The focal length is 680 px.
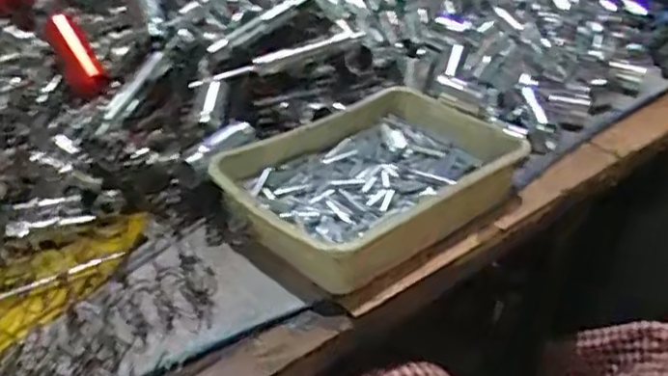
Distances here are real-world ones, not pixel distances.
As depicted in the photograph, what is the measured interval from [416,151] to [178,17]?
9.50 inches

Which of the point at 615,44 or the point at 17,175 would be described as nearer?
the point at 17,175

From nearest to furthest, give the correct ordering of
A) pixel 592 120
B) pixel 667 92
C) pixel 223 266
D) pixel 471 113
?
pixel 223 266
pixel 471 113
pixel 592 120
pixel 667 92

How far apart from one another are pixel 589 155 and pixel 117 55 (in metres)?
0.41

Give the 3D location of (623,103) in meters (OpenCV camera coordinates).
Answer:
(0.273, -0.080, 0.642)

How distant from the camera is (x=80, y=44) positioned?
0.53 meters

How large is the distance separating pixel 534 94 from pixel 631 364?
247 millimetres

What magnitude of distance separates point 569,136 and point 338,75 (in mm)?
206

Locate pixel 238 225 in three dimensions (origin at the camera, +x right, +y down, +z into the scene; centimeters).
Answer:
(-6.5, 2.5, 46.5)

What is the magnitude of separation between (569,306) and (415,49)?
1.256ft

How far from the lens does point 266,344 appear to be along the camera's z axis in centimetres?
37.7

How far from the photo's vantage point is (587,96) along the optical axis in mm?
618

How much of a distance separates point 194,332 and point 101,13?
1.120 ft

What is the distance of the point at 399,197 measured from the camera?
48.5 cm

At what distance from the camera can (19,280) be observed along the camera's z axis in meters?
0.42

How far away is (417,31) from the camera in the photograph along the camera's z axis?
625 millimetres

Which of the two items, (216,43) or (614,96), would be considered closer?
(216,43)

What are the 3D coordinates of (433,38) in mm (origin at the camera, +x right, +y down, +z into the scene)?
(91, -136, 616)

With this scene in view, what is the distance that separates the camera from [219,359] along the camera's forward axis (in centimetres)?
36.7

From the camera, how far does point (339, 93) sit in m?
0.61

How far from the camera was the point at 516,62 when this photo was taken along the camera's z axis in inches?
24.20

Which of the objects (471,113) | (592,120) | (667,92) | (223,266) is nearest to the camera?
(223,266)

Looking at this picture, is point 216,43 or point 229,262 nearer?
point 229,262
